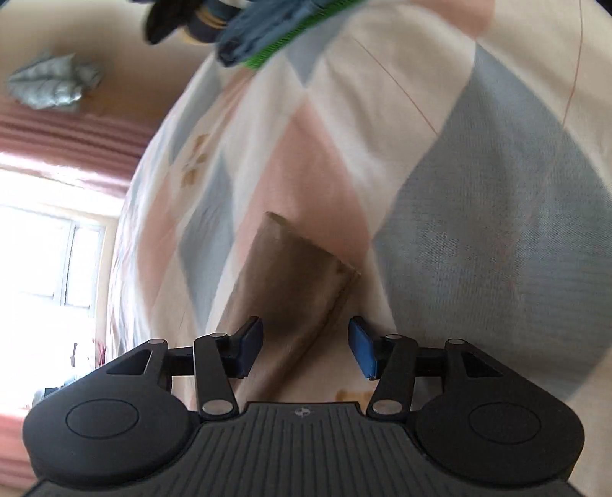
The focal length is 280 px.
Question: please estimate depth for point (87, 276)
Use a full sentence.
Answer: By my estimate, point (87, 276) is 1.99 m from the camera.

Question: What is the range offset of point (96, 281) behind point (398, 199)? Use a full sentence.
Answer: How much farther point (96, 281) is than point (398, 199) from the camera: 1.87 m.

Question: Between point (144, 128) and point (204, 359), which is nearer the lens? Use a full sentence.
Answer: Of point (144, 128) and point (204, 359), the one nearer the lens is point (204, 359).

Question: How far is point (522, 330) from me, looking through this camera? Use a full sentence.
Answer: Point (522, 330) appears at a camera distance of 0.08 m.

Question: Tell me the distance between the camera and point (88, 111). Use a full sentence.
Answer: By my estimate, point (88, 111) is 1.25 m from the camera.

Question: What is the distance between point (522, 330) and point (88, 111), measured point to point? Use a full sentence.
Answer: The vector from point (522, 330) to point (88, 111) has a length of 2.10 m.

